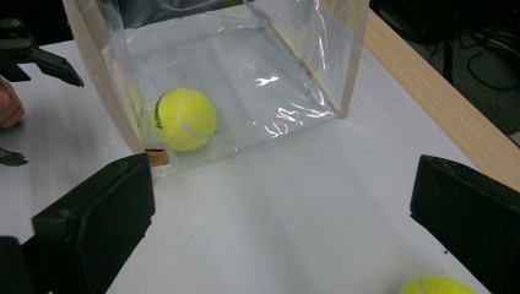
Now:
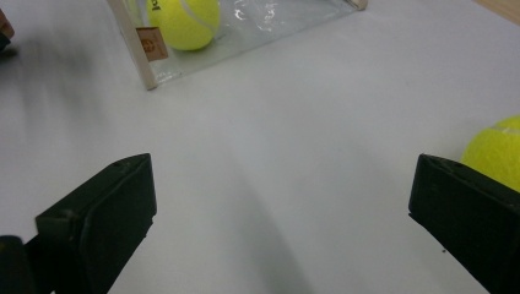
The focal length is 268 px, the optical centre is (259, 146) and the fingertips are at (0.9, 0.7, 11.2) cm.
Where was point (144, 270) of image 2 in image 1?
out of view
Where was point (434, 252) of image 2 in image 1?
out of view
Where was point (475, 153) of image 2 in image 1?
out of view
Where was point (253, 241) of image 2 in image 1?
out of view
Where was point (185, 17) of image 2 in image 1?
[185, 136]
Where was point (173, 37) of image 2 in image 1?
[175, 144]
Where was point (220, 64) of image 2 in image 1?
[214, 162]
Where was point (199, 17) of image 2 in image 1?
[196, 135]
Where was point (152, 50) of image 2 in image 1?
[156, 161]
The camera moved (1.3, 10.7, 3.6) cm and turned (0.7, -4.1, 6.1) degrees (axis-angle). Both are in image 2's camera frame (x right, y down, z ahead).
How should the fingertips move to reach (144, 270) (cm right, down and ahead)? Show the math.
Same point in image 1: out of view, so can't triangulate
Depth by eye ~ 16.7 cm
Right of the camera ~ -7.3 cm
Down from the camera ~ 7.8 cm
From the fingertips = (right, down, depth) - fingertips = (-7.3, 7.8, 16.7) - (0.9, 0.7, 11.2) = (-8.2, 7.1, 5.5) cm
Between the fingers? no
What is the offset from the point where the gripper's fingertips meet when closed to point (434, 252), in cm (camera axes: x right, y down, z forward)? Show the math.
Same point in image 1: out of view, so can't triangulate
Depth by eye ~ 16.1 cm
Right of the camera ~ 10.7 cm
Down from the camera ~ 6.5 cm
From the fingertips = (right, down, depth) - fingertips = (10.7, 6.5, 16.1) - (0.9, 0.7, 11.2) = (9.8, 5.8, 4.9) cm
Between the fingers? no
